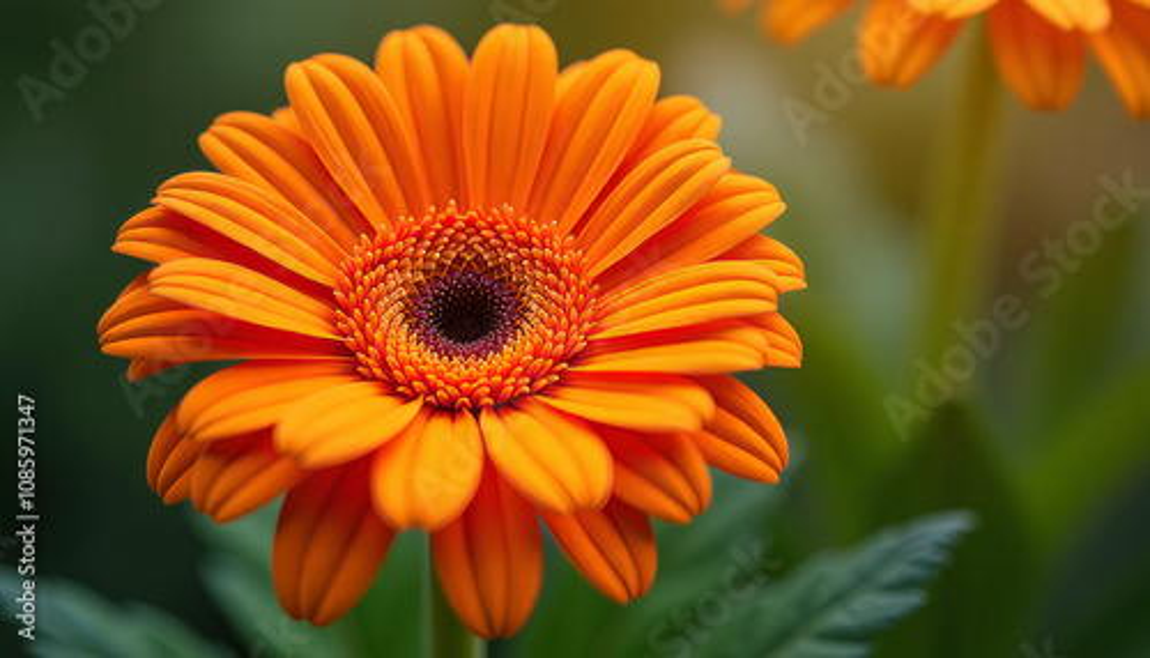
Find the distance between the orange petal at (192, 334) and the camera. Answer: approximately 9.9 in
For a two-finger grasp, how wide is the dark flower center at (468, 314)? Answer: approximately 0.6 in
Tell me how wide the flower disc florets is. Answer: approximately 1.5 in
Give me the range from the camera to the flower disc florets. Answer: approximately 11.5 in
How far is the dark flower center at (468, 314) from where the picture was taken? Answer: approximately 11.5 in
